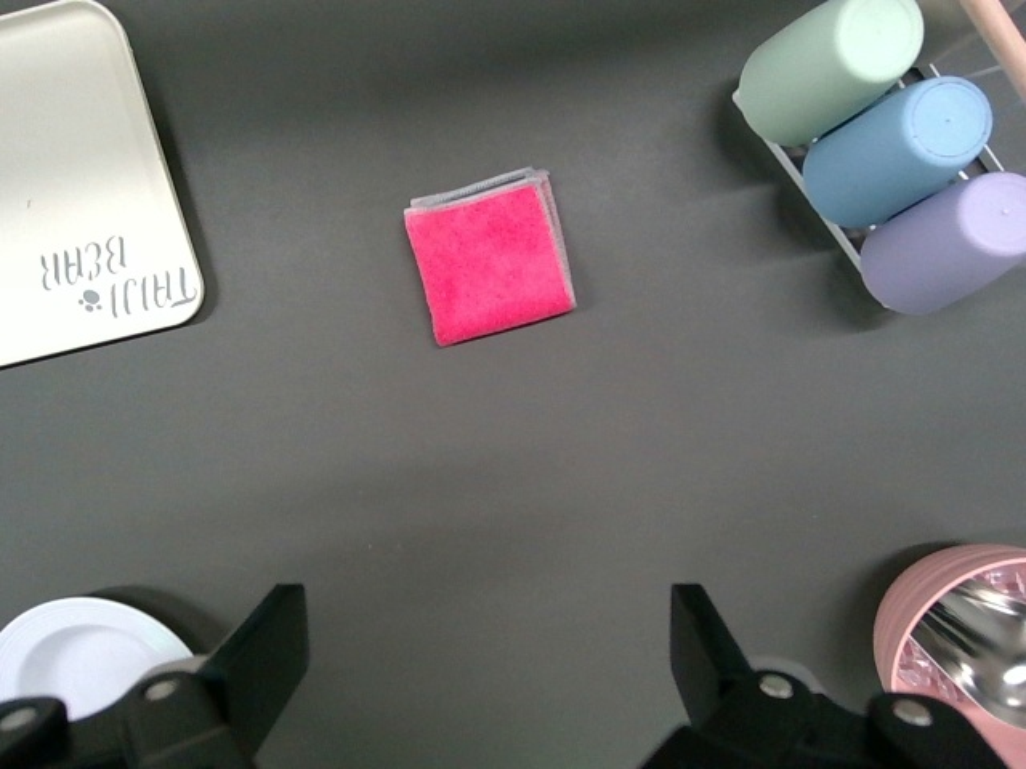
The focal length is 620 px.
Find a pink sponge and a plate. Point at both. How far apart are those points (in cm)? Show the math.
Pink sponge: at (486, 239), depth: about 50.3 cm
Plate: at (76, 649), depth: about 59.1 cm
Difference across the image: about 54.6 cm
Depth difference = 59.1 - 50.3 = 8.8 cm
Distance = sqrt(difference across the image^2 + depth difference^2) = sqrt(54.6^2 + 8.8^2) = 55.3 cm
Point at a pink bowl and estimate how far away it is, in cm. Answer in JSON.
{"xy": [949, 567], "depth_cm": 49.0}
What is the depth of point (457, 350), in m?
0.54
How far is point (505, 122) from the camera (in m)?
0.50
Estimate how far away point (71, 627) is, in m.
0.57
